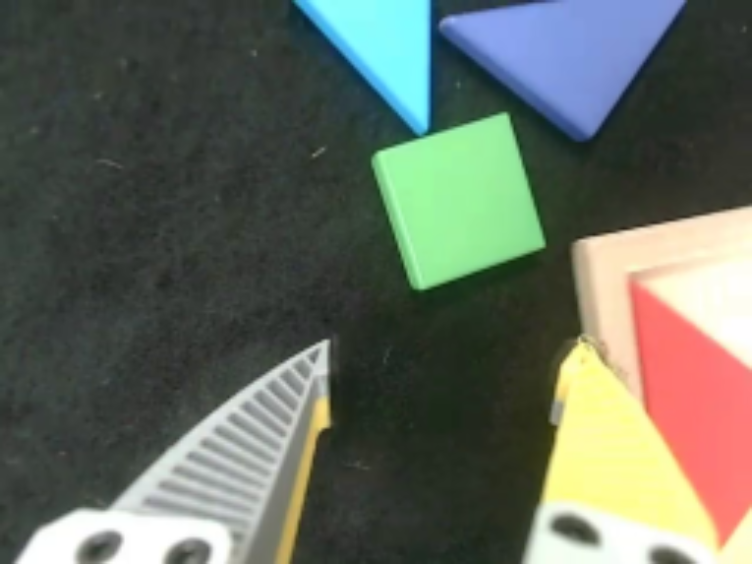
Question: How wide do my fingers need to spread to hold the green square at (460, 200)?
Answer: Roughly 35 mm

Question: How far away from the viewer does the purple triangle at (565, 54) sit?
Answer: Roughly 131 mm

